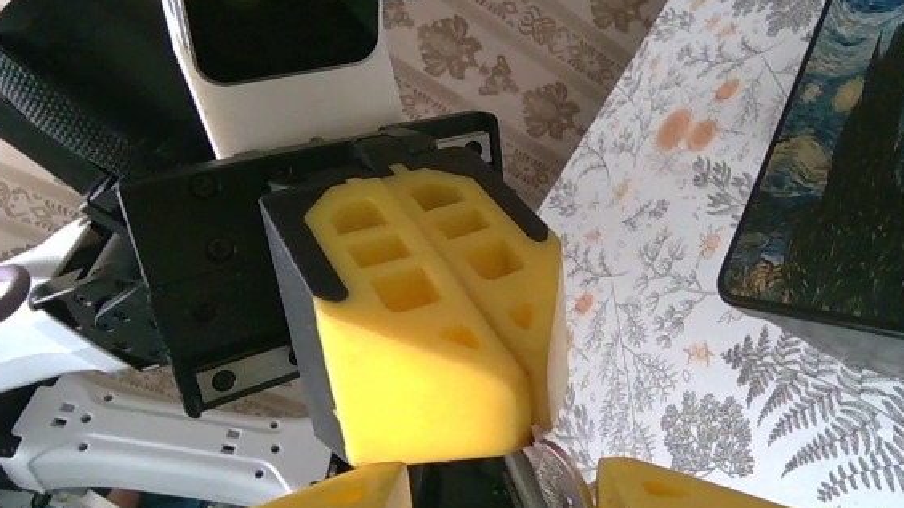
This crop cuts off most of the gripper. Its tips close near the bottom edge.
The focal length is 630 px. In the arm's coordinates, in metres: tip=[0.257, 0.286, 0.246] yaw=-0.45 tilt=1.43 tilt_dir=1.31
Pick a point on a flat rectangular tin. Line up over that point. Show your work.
Flat rectangular tin: at (875, 169)
Going straight down, the gripper lands: below the image
Offset right in the image ~ 0.053 m
Offset up in the image ~ 0.151 m
Image right, in the arm's axes = (cos(yaw), sin(yaw)) = (cos(-0.45), sin(-0.45)) = (0.900, -0.435)
Image up, in the arm's axes = (-sin(yaw), cos(yaw)) = (0.435, 0.900)
Move = offset right * image right + offset up * image up = 0.053 * (0.900, -0.435) + 0.151 * (0.435, 0.900) = (0.113, 0.113) m
New position = tip + move = (0.257, 0.286) + (0.113, 0.113) = (0.370, 0.399) m
Length of the move = sqrt(0.113**2 + 0.113**2) = 0.160 m
Lined up to begin with (within 0.02 m)? 0.160 >= 0.02, so no
